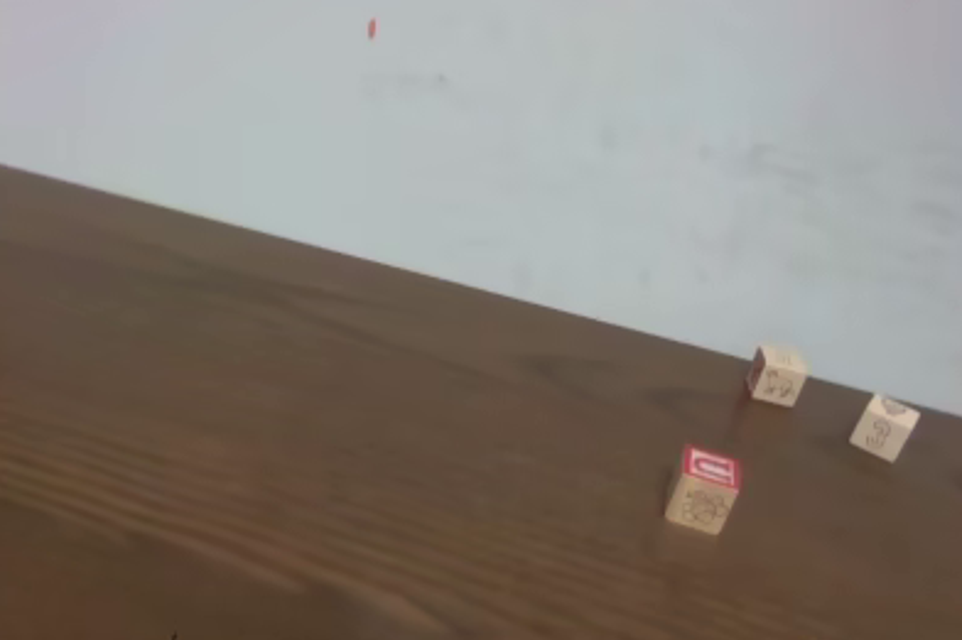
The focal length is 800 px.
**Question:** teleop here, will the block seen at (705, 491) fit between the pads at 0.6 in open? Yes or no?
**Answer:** no

